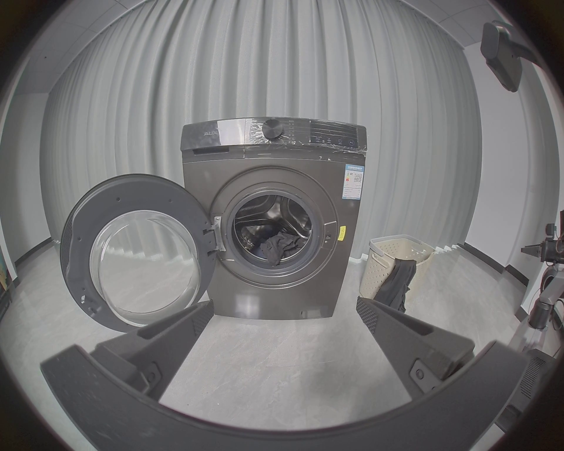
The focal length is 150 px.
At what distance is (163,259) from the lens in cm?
34.4

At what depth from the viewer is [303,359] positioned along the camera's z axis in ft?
1.61

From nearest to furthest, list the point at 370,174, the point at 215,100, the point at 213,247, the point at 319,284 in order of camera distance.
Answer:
the point at 213,247, the point at 319,284, the point at 215,100, the point at 370,174

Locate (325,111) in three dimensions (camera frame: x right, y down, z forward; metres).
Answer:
(0.281, -0.743, 0.827)

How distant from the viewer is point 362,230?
1.10 m

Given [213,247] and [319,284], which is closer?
[213,247]

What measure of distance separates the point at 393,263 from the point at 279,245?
0.53 meters

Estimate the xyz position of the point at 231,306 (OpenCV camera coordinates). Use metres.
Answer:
(-0.238, 0.382, 0.636)

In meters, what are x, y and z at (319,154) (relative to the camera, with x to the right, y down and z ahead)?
(0.109, -0.208, 0.415)

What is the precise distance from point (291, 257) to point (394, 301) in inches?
20.75

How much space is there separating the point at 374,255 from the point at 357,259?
522 mm

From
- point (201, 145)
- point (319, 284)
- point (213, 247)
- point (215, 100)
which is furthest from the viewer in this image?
point (215, 100)

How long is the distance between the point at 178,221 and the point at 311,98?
997mm

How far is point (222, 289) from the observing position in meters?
0.60

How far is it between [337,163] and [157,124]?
1.22 metres

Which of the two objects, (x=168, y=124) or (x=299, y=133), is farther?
(x=168, y=124)

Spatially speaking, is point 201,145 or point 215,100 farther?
point 215,100

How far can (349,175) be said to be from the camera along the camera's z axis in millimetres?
440

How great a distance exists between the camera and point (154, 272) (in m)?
0.33

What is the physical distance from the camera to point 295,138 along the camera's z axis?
0.40m

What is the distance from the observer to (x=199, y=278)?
0.36 meters

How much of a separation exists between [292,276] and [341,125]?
1.815 ft

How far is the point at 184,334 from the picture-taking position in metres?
0.06
